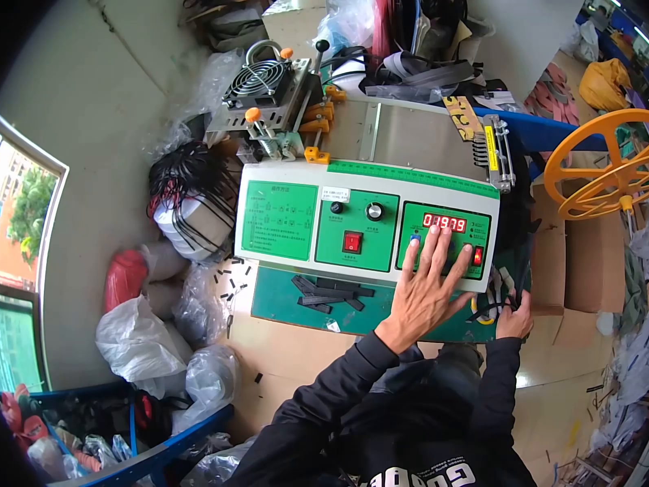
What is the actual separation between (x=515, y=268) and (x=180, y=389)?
1443 mm

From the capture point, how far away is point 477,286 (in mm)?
313

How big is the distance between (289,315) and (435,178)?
364 millimetres

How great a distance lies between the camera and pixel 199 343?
111.9cm

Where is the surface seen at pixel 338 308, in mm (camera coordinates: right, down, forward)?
(26, 124, 466)

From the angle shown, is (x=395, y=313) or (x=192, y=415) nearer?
(x=395, y=313)

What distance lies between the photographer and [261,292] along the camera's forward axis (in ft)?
1.644

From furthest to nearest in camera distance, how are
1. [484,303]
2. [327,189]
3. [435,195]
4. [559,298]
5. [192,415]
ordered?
[192,415] > [559,298] > [484,303] > [327,189] > [435,195]

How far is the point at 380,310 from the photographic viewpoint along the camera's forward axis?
0.456 metres

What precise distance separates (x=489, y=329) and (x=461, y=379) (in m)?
0.176

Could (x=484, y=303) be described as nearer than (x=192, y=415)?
Yes

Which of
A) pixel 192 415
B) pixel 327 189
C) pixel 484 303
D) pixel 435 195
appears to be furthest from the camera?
pixel 192 415

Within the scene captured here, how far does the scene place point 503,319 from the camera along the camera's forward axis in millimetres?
369

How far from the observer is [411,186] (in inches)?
12.78

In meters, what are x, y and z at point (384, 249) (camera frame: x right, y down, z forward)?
(0.083, 0.008, 0.340)

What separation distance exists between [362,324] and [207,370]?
851mm

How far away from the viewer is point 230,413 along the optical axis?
3.212 feet

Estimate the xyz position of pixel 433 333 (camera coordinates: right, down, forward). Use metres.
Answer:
(0.212, 0.178, 0.432)

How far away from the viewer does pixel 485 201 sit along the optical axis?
0.301 meters

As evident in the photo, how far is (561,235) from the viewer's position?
0.568m

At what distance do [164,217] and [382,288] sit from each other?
99.0 centimetres

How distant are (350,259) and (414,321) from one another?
126 mm

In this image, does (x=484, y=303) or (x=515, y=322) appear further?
(x=484, y=303)
